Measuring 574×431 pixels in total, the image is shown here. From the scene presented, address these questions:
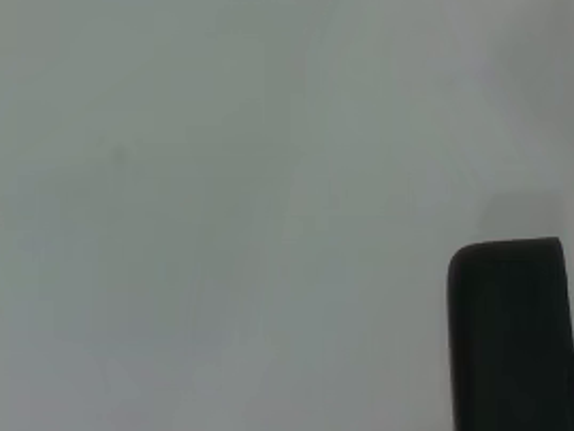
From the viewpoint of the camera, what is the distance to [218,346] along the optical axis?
301mm

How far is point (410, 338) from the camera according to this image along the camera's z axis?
0.899 feet

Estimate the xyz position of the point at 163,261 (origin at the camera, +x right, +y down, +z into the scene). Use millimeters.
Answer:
(-30, 11, 319)

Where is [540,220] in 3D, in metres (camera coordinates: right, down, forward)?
(0.050, 0.001, 0.265)

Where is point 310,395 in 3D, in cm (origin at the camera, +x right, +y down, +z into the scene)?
(0.5, 3.9, 28.3)

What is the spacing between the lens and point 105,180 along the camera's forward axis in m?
0.339

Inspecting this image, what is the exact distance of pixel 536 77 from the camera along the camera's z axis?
0.281m

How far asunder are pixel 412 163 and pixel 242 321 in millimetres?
53

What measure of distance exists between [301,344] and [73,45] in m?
0.123

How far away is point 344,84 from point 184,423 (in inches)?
3.42

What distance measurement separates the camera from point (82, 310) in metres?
0.330

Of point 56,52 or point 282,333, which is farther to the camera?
point 56,52

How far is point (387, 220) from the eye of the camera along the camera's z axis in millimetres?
287

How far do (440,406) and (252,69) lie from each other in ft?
0.331

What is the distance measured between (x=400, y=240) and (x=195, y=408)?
0.204 ft

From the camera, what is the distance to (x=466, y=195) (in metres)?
0.277

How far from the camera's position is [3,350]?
0.343 meters

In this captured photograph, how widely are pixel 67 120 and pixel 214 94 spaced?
0.051m

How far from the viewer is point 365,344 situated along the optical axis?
0.280m

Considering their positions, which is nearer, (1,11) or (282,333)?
(282,333)
